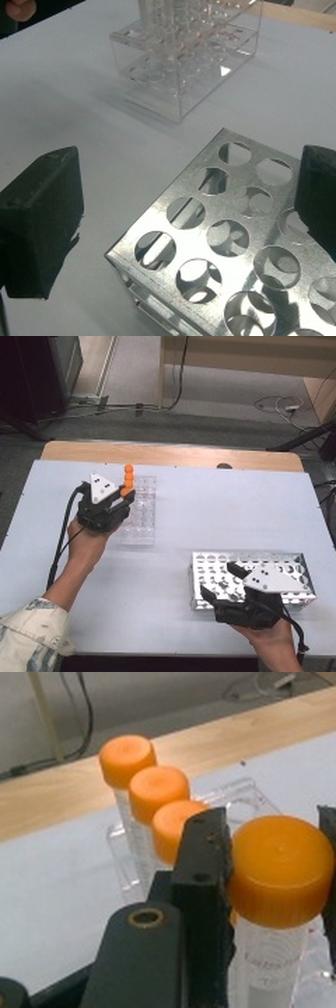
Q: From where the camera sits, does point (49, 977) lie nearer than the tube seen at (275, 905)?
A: no
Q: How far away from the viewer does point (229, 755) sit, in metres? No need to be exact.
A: Estimated at 0.41 metres.
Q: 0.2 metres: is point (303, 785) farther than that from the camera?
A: yes
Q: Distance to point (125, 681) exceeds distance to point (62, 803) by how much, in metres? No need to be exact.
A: 1.65 metres behind.
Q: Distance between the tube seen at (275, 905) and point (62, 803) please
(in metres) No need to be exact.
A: I'd say 0.32 metres.
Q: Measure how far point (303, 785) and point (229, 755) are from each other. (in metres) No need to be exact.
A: Around 0.09 metres, point to point.
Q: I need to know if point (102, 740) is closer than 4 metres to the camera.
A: yes
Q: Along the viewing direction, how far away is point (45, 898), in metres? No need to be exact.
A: Maybe 0.29 metres.
